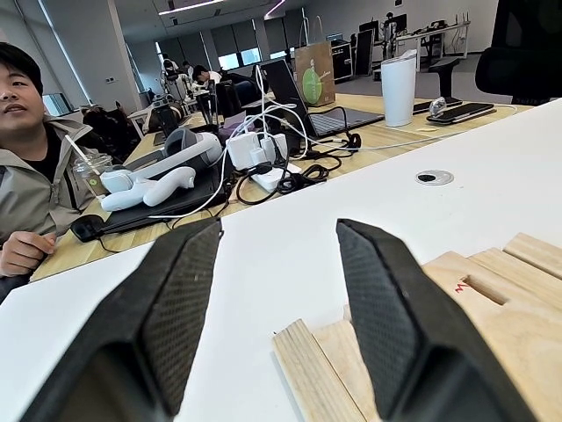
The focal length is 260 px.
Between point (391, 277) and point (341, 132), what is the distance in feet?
2.802

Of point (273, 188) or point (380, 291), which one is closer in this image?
point (380, 291)

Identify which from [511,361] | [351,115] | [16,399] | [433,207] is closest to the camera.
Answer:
[511,361]

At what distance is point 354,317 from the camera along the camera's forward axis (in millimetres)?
85

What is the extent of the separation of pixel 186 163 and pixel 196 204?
155 mm

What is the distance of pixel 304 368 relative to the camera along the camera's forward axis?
0.216 metres

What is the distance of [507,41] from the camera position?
132.2 cm

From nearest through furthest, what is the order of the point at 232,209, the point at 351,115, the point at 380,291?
1. the point at 380,291
2. the point at 232,209
3. the point at 351,115

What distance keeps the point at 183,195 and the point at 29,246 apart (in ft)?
1.005

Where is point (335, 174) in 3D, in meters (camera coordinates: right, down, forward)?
(0.126, -0.096, 0.591)

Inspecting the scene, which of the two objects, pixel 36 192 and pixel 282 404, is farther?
pixel 36 192

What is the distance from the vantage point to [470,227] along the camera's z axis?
345 mm

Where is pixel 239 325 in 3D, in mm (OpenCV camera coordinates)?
(-44, 120, 295)

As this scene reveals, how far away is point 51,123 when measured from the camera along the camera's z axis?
2.643ft

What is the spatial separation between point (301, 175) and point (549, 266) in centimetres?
39.6

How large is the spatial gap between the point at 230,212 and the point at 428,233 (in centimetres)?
35.9

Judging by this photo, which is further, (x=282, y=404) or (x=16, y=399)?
(x=16, y=399)

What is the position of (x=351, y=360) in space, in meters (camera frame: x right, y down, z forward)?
(0.058, 0.114, 0.213)

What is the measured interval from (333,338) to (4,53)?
1024mm

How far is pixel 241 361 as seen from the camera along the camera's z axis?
257 millimetres

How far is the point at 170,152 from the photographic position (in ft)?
2.437

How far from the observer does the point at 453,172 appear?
0.469 meters

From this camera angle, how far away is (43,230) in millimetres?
753
